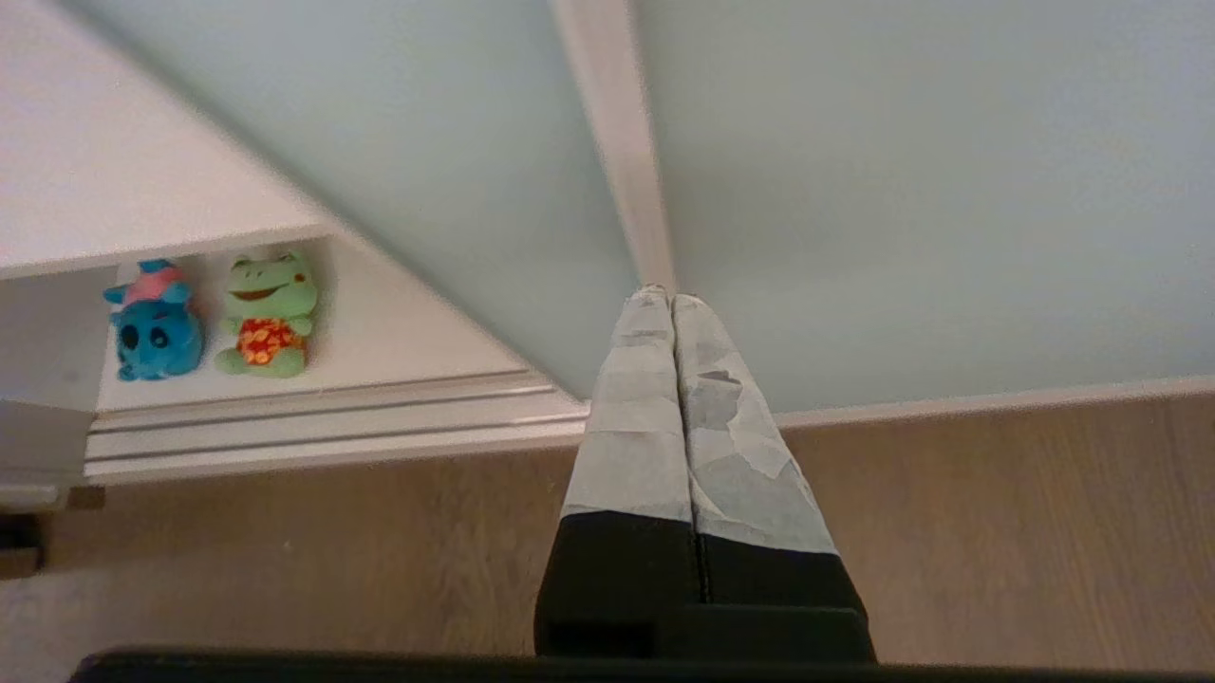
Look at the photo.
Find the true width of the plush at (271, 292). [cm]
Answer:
11.9
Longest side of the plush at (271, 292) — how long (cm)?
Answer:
17.3
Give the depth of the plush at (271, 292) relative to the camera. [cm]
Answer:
87.4
